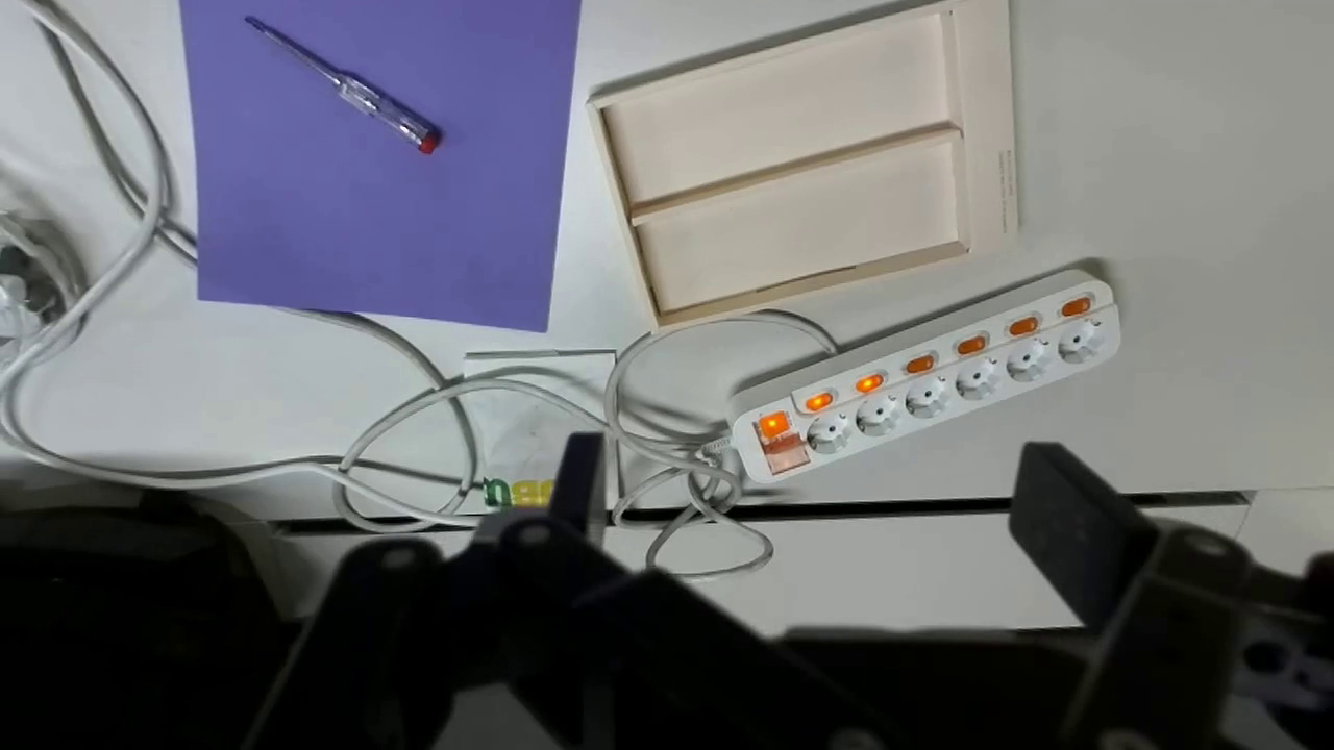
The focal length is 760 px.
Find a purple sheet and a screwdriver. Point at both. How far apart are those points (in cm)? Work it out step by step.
Purple sheet: pixel (386, 234), depth ≈ 57.7 cm
Screwdriver: pixel (360, 95), depth ≈ 52.5 cm
Offset in the image plane ≈ 8.6 cm
Depth offset = 57.7 - 52.5 = 5.2 cm
Distance = √(offset in the image plane² + depth offset²) = √(8.6² + 5.2²) = 10.0 cm
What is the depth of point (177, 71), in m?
0.517
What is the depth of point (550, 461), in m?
0.670
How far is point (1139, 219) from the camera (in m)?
0.600
